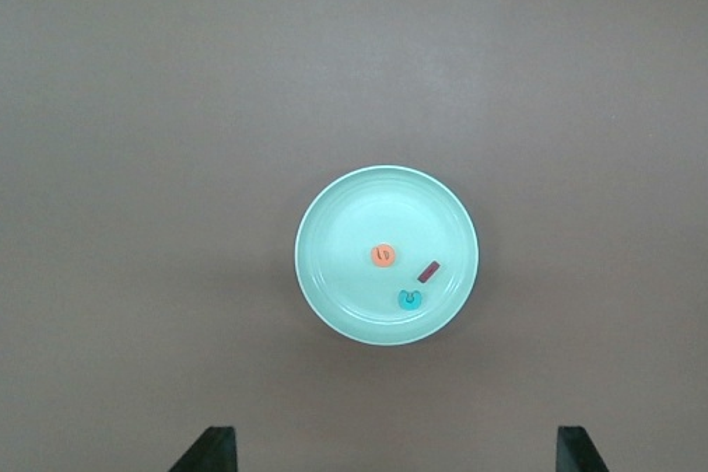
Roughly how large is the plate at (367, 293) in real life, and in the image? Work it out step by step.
True size: about 19.7 cm
Edge pixels: (295, 255), (477, 255)
Apparent size = 477 - 295 = 182 px
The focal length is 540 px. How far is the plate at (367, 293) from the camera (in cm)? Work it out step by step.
Distance from the camera = focal length * true size / apparent size = 540 * 19.7 / 182 = 58.5 cm
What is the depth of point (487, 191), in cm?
61.1
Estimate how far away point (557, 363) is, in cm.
64.5
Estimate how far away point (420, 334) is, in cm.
60.4
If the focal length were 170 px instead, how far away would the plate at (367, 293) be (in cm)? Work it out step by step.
Distance from the camera = focal length * true size / apparent size = 170 * 19.7 / 182 = 18.4 cm
